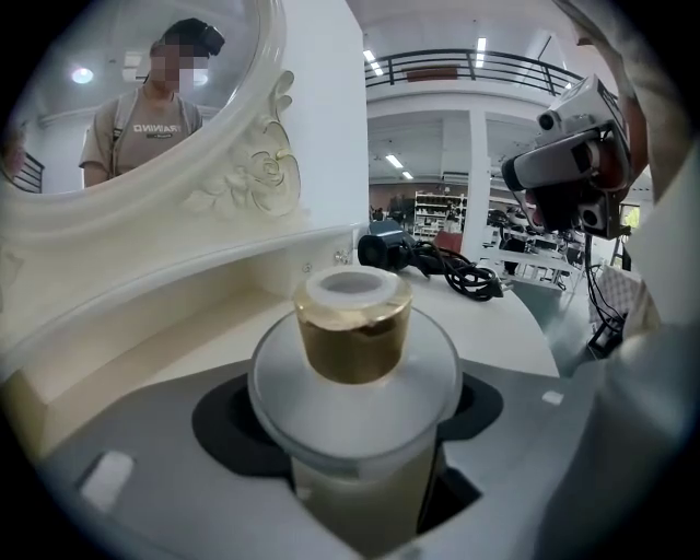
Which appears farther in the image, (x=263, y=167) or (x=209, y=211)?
(x=263, y=167)

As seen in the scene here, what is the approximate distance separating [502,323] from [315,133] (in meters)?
0.548

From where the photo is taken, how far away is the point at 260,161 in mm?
216

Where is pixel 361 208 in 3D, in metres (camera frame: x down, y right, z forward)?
(-0.315, 0.042, 0.727)

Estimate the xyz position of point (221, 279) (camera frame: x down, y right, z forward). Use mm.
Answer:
(4, -197, 210)

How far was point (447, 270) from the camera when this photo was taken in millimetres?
225

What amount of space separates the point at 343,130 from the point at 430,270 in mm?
587

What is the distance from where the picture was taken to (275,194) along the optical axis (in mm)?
258

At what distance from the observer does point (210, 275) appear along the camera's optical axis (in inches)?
7.65

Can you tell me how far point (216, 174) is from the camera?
0.555ft

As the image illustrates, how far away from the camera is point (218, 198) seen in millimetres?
183

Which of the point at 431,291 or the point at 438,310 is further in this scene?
the point at 431,291

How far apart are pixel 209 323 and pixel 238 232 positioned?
0.456 feet

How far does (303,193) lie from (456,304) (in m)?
0.380

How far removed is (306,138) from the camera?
1.066 feet

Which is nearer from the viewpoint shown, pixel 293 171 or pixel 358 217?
pixel 293 171

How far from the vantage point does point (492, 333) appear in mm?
140
